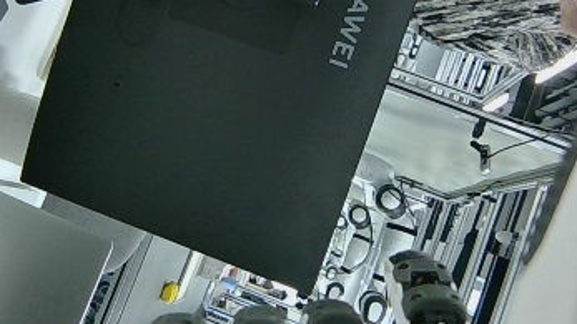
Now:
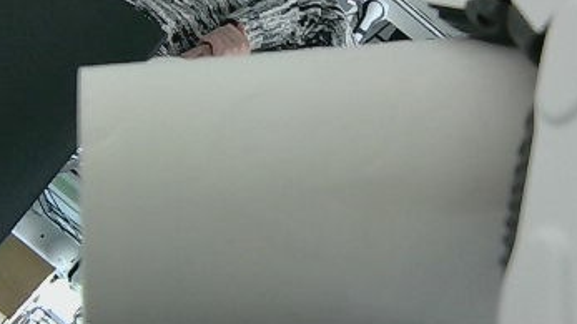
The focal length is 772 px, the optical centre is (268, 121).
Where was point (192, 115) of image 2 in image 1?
out of view
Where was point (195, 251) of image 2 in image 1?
out of view
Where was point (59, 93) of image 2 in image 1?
out of view
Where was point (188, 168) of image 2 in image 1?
out of view
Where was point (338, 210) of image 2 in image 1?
out of view
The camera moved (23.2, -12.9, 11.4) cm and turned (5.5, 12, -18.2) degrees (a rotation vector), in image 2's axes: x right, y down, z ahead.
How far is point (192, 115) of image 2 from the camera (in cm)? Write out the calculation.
Same point in image 1: out of view, so can't triangulate
Depth ≈ 11.3 cm
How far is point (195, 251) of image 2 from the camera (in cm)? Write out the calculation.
Same point in image 1: out of view, so can't triangulate
Depth ≈ 10.6 cm
